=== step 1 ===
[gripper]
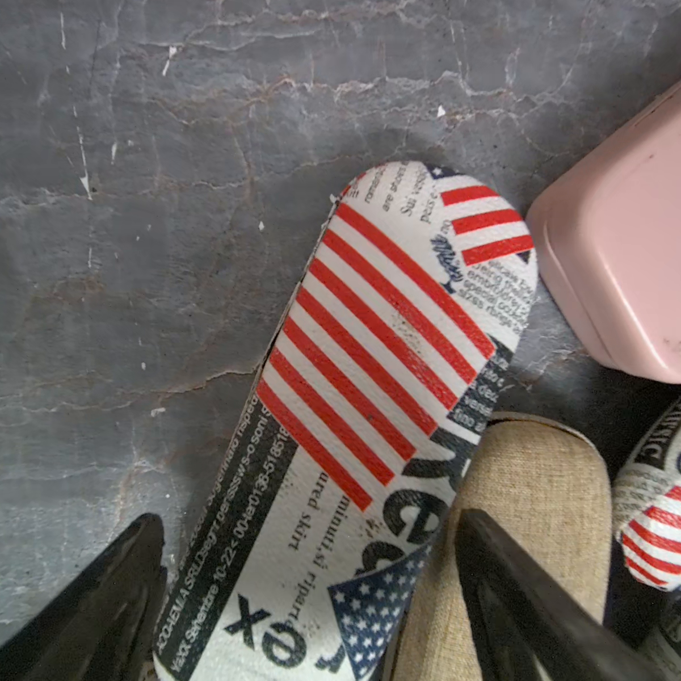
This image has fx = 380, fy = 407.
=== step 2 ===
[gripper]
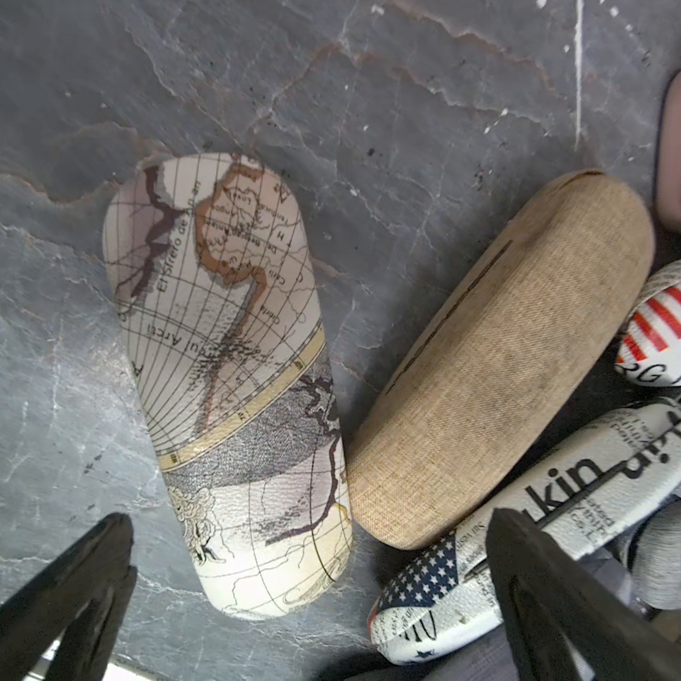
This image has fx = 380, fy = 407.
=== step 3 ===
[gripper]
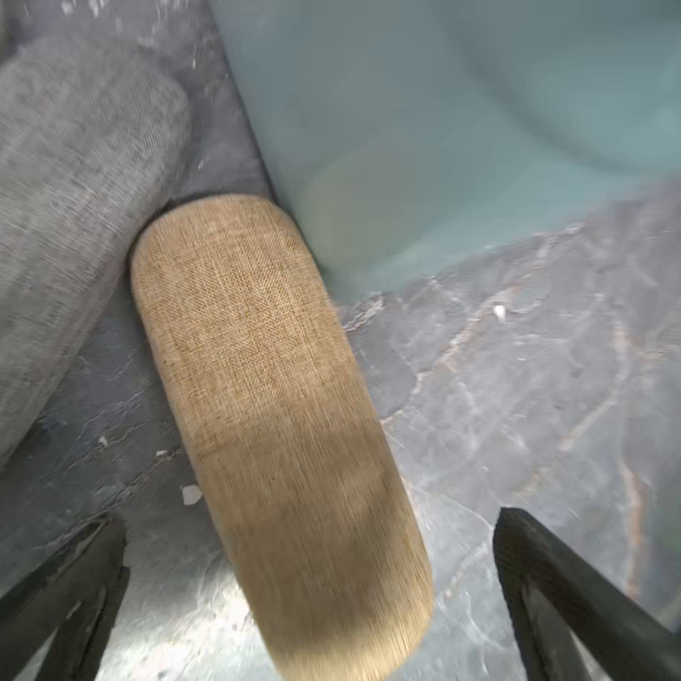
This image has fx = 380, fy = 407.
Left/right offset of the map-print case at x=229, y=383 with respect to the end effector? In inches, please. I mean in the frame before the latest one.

1.0 inches to the left

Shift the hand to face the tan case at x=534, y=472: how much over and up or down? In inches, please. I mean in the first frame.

2.5 inches to the right / 0.1 inches up

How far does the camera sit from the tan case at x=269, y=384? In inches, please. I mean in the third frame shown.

~4.7 inches

